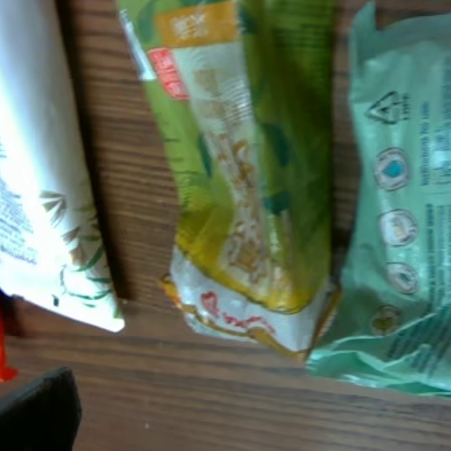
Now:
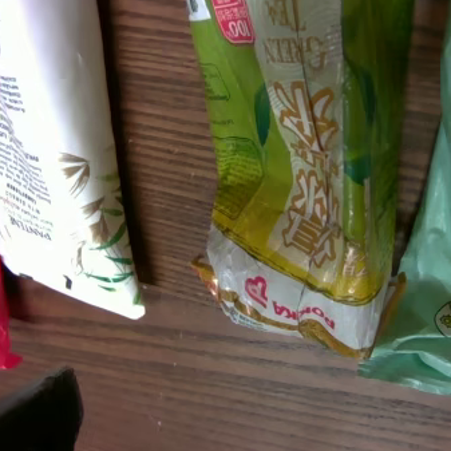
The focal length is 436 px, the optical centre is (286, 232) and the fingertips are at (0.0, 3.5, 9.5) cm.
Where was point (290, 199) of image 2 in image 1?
[233, 225]
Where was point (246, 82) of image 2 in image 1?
[190, 128]
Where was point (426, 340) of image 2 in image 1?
[360, 341]
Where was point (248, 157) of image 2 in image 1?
[201, 187]
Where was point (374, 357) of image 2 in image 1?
[318, 358]
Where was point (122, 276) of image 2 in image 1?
[101, 293]
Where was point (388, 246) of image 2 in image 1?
[321, 262]
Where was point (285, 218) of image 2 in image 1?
[230, 242]
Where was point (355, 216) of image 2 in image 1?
[278, 240]
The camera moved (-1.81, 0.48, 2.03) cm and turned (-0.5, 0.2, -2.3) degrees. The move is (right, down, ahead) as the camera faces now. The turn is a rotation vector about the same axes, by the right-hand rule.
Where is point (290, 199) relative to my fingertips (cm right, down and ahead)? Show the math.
Same point in image 1: (233, 225)
Lens distortion: small
Without the rotation = (233, 225) rotated by (0.5, -0.2, 2.3) degrees = (232, 219)
Parallax in x = 232 - 290 = -58 px
Pixels from centre = 232 - 286 = -54 px
Depth = (focal length · move right - pixels from centre · move ahead) / parallax = (436 · (-1.81) - (-54) · 2.03) / (-58) = (-789.16 - (-109.62)) / (-58) = -679.54 / (-58) = 11.7 cm
Right of the camera = (x - centre x) · depth / focal length = (290 - 286) · 11.7 / 436 = 0.1 cm
Down from the camera = (y - centre y) · depth / focal length = (199 - 232) · 11.7 / 436 = -0.9 cm
From the fingertips = (right, down, depth) - fingertips = (0.1, -0.9, 11.7) - (0.0, 3.5, 9.5) = (0.1, -4.4, 2.2) cm
Is that point where the fingertips would close? no
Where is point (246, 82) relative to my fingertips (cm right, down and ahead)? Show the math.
Same point in image 1: (190, 128)
Lens distortion: small
Without the rotation = (190, 128) rotated by (0.5, -0.2, 2.3) degrees = (193, 120)
Parallax in x = 193 - 246 = -53 px
Pixels from centre = 193 - 286 = -93 px
Depth = (focal length · move right - pixels from centre · move ahead) / parallax = (436 · (-1.81) - (-93) · 2.03) / (-53) = (-789.16 - (-188.79)) / (-53) = -600.37 / (-53) = 11.3 cm
Right of the camera = (x - centre x) · depth / focal length = (246 - 286) · 11.3 / 436 = -1.0 cm
Down from the camera = (y - centre y) · depth / focal length = (82 - 232) · 11.3 / 436 = -3.9 cm
From the fingertips = (right, down, depth) - fingertips = (-1.0, -3.9, 11.3) - (0.0, 3.5, 9.5) = (-1.0, -7.4, 1.8) cm
Is that point where the fingertips would close? no
